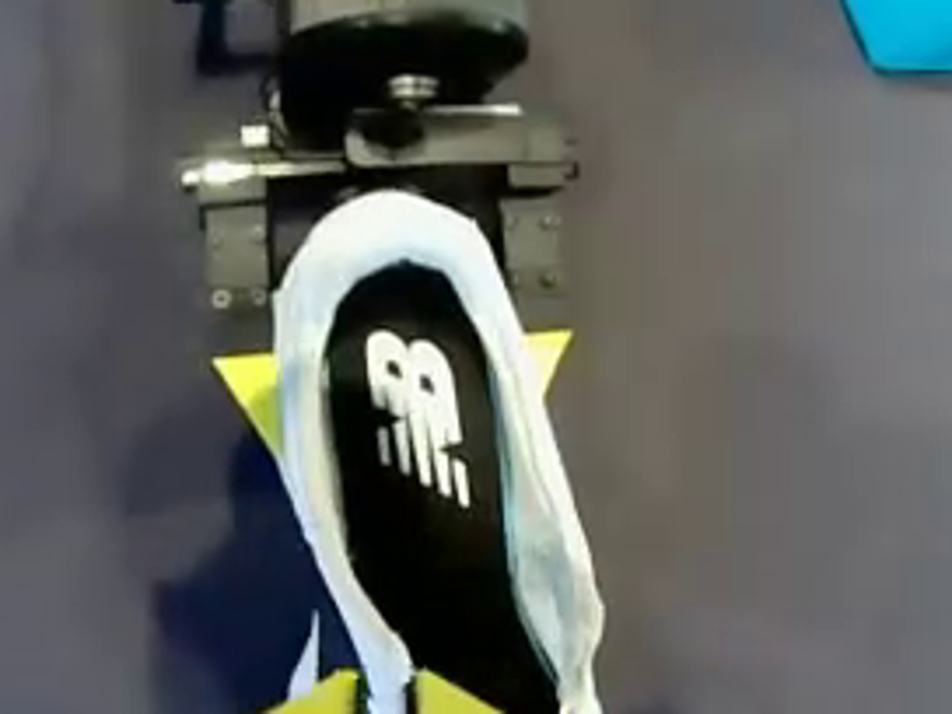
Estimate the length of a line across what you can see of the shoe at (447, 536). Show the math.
Actual size: about 7.3 cm
Opposite edges: (315, 562), (576, 511)
Size in the image = sqrt((576 - 315)^2 + (562 - 511)^2) = 266 px
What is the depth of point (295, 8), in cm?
16.3
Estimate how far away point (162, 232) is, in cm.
27.9
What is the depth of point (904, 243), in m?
0.308
